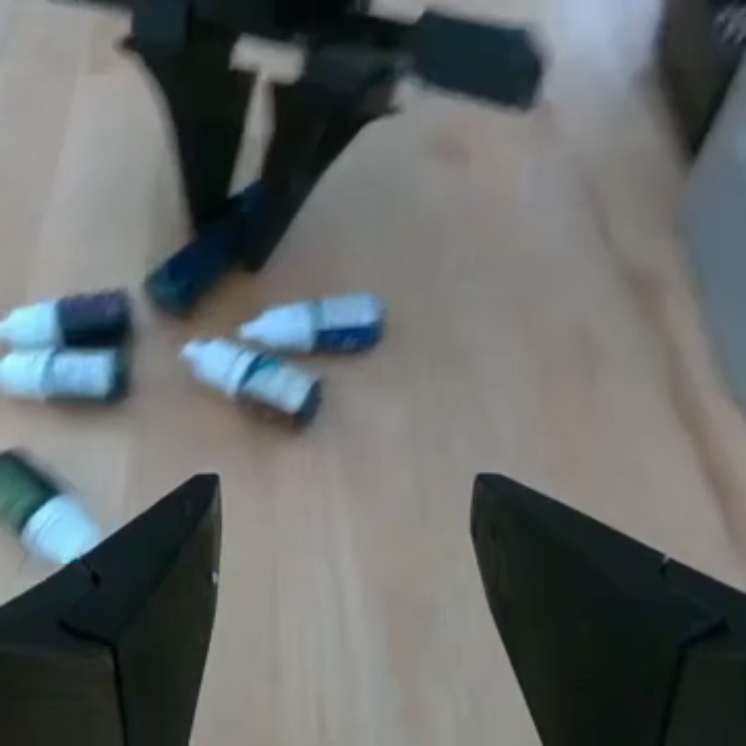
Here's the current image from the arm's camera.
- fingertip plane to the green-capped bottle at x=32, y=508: 74 mm
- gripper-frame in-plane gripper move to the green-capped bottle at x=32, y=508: 83 mm to the left and 46 mm down
